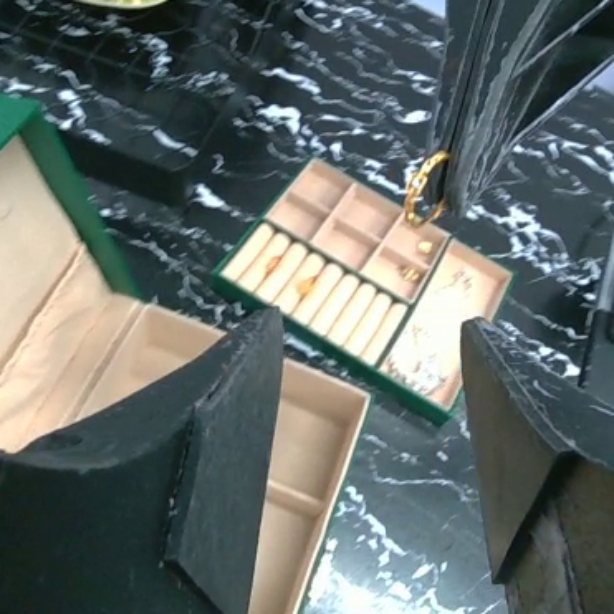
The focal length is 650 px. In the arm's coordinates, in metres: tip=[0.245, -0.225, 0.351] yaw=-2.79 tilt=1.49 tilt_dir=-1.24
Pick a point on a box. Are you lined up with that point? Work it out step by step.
Box: at (376, 288)
Where the gripper would land if lowered straight down: (246, 571)
Gap right in the picture ≈ 0.077 m
Gap up in the picture ≈ 0.213 m
Picture right, in the arm's axes = (cos(yaw), sin(yaw)) = (cos(-2.79), sin(-2.79)) = (-0.939, -0.344)
Picture up, in the arm's axes = (-sin(yaw), cos(yaw)) = (0.344, -0.939)
Move = gap right × picture right + gap up × picture up = 0.077 × (-0.939, -0.344) + 0.213 × (0.344, -0.939) = (0.001, -0.226) m
New position = tip + move = (0.245, -0.225) + (0.001, -0.226) = (0.246, -0.451) m
Length of the move = √(0.001² + (-0.226)²) = 0.226 m
Lined up (within 0.02 m)? 0.226 ≥ 0.02, so no
